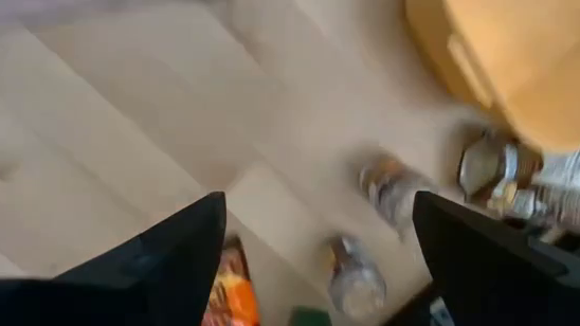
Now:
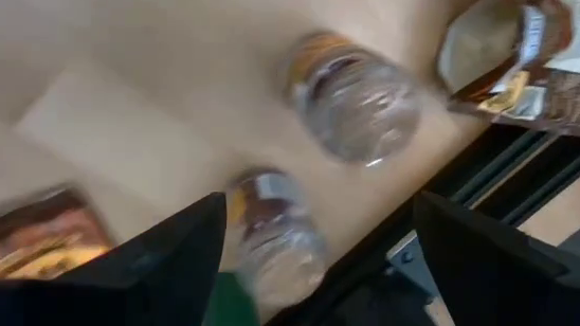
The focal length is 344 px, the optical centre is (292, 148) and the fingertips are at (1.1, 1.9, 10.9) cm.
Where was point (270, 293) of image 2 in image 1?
[352, 308]
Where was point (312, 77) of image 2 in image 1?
[380, 182]
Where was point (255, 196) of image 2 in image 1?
[341, 250]
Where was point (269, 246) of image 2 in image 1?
[351, 279]
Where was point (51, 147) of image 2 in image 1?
[229, 210]
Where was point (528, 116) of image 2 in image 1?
[525, 213]
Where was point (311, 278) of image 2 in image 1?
[376, 301]
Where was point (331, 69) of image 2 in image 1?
[390, 179]
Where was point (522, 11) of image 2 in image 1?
[502, 148]
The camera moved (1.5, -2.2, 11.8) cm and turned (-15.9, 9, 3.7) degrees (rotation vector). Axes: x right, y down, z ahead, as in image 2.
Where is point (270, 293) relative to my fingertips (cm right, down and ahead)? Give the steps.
Same point in image 1: (352, 308)
Lens distortion: small
With the camera's turn undone = (352, 308) rotated by (15.9, -9, -3.7) degrees = (301, 199)
Shift in y = 199 - 293 = -94 px
Pixels from centre = 199 - 148 = 51 px
Depth = (focal length * move down - pixels from centre * move ahead) / shift = (344 * (-2.2) - 51 * 11.8) / (-94) = (-756.8 - 601.8) / (-94) = -1358.6 / (-94) = 14.5 cm
Right of the camera = (x - centre x) * depth / focal length = (270 - 292) * 14.5 / 344 = -0.9 cm
Down from the camera = (y - centre y) * depth / focal length = (293 - 148) * 14.5 / 344 = 6.1 cm
From the fingertips = (right, down, depth) - fingertips = (-0.9, 6.1, 14.5) - (1.1, 1.9, 10.9) = (-2.0, 4.2, 3.6) cm
Between the fingers? no
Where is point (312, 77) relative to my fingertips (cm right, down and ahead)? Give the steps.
Same point in image 1: (380, 182)
Lens distortion: small, but there's too little parallax to triangulate reliably
Estimated depth ≈ 13.5 cm
Right of the camera = (x - centre x) * depth / focal length = (312 - 292) * 13.5 / 344 = 0.8 cm
Down from the camera = (y - centre y) * depth / focal length = (77 - 148) * 13.5 / 344 = -2.8 cm
From the fingertips = (right, down, depth) - fingertips = (0.8, -2.8, 13.5) - (1.1, 1.9, 10.9) = (-0.3, -4.7, 2.6) cm
Between the fingers? no
